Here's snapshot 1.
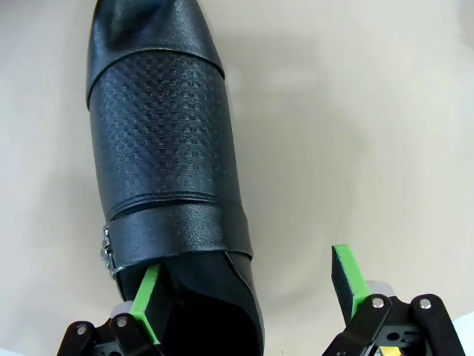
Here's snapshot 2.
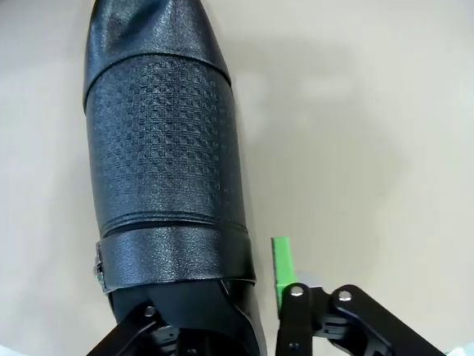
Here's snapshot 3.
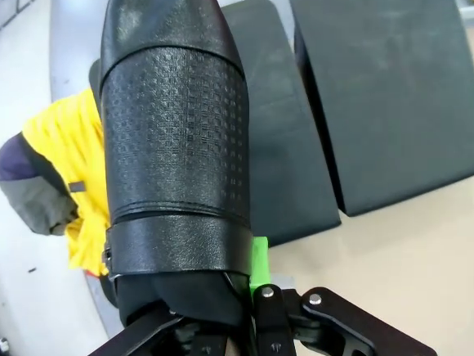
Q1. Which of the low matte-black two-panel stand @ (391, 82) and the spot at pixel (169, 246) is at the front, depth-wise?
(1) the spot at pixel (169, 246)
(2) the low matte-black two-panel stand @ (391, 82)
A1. 1

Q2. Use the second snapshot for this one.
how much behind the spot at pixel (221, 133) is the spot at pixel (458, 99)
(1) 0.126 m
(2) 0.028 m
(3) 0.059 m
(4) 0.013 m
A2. 2

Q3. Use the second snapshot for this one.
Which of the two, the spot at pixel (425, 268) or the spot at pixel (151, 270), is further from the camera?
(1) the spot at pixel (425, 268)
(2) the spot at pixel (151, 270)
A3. 1

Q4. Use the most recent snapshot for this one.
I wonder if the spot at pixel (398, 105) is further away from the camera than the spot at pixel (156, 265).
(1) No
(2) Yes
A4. 2

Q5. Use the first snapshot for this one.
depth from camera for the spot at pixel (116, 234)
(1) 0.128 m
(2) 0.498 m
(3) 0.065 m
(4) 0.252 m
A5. 1

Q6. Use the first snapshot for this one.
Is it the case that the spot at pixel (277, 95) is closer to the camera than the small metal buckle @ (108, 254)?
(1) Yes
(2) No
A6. 2

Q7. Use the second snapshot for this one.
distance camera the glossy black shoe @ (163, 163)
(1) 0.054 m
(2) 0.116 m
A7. 2

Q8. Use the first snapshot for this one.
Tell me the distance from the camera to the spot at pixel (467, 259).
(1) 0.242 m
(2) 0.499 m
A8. 1

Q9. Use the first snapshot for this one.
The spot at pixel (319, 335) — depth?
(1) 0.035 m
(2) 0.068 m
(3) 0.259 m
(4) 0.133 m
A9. 3

